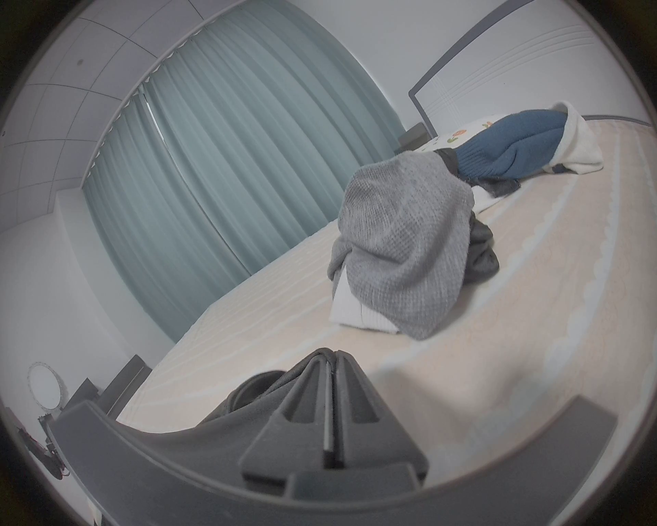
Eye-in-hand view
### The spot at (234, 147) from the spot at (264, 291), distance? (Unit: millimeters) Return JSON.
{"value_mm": 1209}

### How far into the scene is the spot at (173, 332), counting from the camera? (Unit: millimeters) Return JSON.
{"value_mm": 1653}

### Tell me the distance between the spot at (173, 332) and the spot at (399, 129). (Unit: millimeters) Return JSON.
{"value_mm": 3183}

